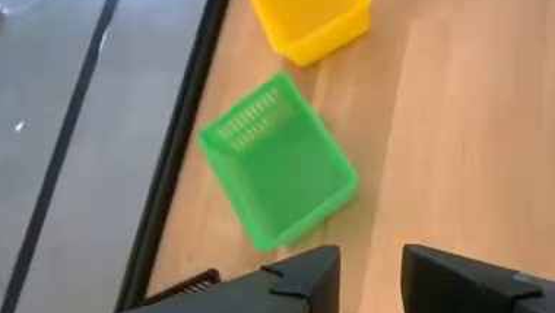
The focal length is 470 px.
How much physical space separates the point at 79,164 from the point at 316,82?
154.0cm

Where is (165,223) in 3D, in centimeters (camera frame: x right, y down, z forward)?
(-12.4, 7.6, 54.6)

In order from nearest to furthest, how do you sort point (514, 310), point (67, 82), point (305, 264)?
1. point (514, 310)
2. point (305, 264)
3. point (67, 82)

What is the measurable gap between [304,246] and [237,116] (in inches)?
5.93

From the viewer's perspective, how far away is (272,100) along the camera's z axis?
0.503 meters

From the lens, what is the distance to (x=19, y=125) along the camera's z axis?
6.860ft

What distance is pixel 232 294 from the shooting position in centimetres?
7.0

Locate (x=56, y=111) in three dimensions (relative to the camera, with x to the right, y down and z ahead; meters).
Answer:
(-0.887, -0.176, 2.029)

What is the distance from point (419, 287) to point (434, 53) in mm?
440

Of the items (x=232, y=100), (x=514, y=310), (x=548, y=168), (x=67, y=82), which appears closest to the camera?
(x=514, y=310)

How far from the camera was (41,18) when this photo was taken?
2324 mm

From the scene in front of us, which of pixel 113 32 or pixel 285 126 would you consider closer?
pixel 285 126

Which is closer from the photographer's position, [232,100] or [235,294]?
[235,294]

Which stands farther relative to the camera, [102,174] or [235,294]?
[102,174]

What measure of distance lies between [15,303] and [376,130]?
169.9cm

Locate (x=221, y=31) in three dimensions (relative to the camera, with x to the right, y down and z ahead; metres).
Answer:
(-0.069, -0.157, 0.620)

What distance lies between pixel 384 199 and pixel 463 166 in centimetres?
8.1

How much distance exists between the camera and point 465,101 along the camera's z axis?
1.476 ft

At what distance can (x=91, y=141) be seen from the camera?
1879 mm

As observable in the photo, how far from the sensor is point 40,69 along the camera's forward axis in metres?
2.182

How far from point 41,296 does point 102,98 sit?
2.501 ft

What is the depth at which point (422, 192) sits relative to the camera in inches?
17.15

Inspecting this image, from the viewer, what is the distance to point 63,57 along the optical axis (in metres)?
2.148
